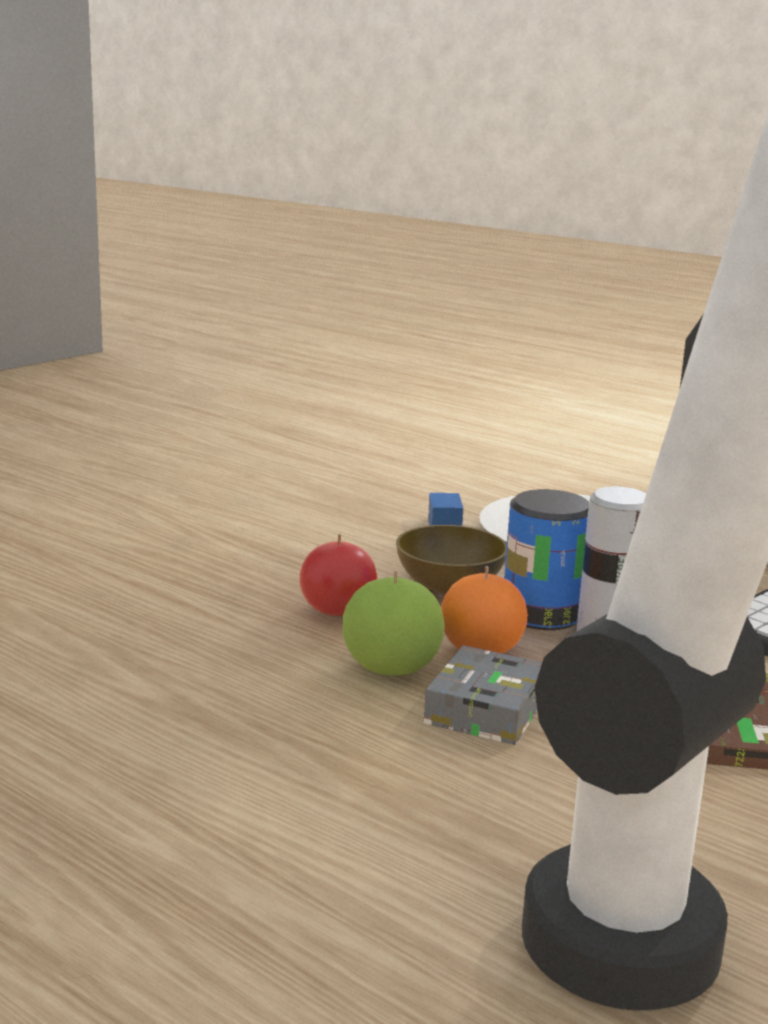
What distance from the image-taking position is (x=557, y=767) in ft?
2.90

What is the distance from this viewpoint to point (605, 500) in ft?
3.37

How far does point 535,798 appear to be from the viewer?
0.85 metres

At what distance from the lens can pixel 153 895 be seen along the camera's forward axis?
2.405 feet

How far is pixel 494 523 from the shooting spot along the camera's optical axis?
4.321 feet

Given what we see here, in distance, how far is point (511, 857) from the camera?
2.563ft

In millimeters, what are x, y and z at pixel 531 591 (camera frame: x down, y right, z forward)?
(70, 129, 1088)

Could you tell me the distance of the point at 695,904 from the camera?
68.8 centimetres

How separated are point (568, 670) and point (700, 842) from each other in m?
0.25

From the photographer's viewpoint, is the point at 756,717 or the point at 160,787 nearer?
the point at 160,787

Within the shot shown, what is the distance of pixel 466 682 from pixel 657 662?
357 millimetres

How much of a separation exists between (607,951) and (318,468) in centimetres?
93.3

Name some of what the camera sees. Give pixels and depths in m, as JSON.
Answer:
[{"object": "bowl", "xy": [449, 551], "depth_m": 1.223}, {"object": "box", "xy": [484, 695], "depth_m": 0.920}]

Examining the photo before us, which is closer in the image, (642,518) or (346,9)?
(642,518)

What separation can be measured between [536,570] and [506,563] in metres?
0.04

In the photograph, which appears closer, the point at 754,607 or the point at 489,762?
the point at 489,762

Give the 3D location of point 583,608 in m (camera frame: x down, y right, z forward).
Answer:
(0.083, 0.171, 1.066)

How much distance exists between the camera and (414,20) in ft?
12.75
